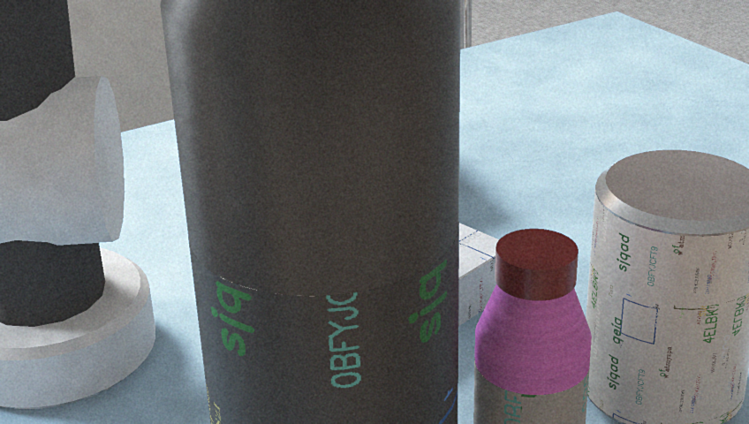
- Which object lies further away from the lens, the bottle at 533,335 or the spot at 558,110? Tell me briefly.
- It would be the spot at 558,110.
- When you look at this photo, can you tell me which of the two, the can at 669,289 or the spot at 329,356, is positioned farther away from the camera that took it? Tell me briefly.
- I think the can at 669,289.
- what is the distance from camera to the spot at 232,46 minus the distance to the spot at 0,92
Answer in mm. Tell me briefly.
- Approximately -193 mm.
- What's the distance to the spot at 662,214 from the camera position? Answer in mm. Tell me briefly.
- It's 469 mm away.
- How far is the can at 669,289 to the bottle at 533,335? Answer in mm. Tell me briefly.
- Just about 86 mm.
